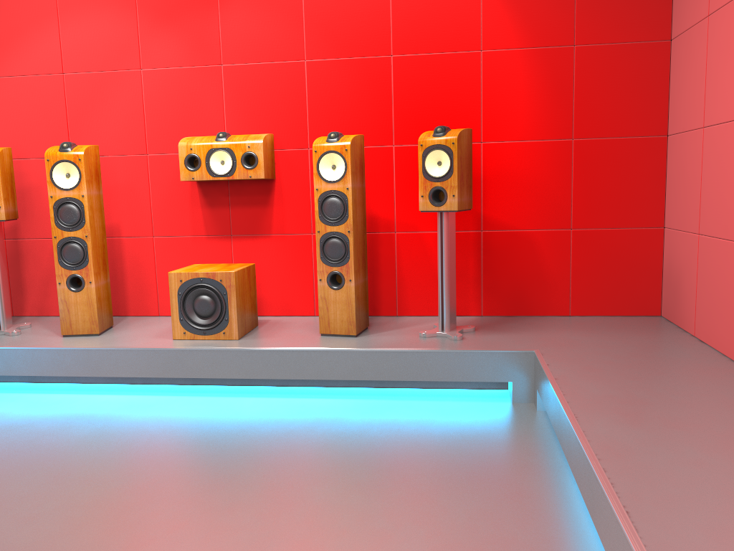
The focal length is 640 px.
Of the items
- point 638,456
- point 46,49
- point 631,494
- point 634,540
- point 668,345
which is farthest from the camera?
point 46,49

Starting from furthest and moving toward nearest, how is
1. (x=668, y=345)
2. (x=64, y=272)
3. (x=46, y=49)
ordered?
(x=46, y=49) > (x=64, y=272) > (x=668, y=345)

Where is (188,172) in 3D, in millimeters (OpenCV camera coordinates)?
(-1014, -583, 3604)

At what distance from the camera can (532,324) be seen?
348 cm

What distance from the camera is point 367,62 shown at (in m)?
3.61

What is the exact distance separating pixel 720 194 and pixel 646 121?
0.83 metres

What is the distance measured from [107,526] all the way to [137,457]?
52 cm

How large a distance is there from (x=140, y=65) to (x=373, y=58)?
4.60 ft

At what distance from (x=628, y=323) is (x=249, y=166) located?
225 centimetres

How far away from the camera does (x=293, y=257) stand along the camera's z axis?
3830 millimetres

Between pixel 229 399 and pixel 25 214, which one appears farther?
pixel 25 214

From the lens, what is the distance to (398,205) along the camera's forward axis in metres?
3.71

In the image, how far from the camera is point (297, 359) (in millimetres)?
3084

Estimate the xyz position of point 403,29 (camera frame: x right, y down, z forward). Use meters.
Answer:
(0.21, -1.38, 3.56)

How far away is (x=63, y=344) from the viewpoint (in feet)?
10.9

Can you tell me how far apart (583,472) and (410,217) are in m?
2.11

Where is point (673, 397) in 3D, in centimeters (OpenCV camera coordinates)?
(108, 43, 225)

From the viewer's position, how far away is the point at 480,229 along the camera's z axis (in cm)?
366

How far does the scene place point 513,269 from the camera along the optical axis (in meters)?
3.67

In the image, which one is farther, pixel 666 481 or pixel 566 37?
pixel 566 37

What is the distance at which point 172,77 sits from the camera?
377 centimetres

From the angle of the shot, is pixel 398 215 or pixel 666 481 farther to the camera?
pixel 398 215

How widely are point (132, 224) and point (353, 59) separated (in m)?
1.68
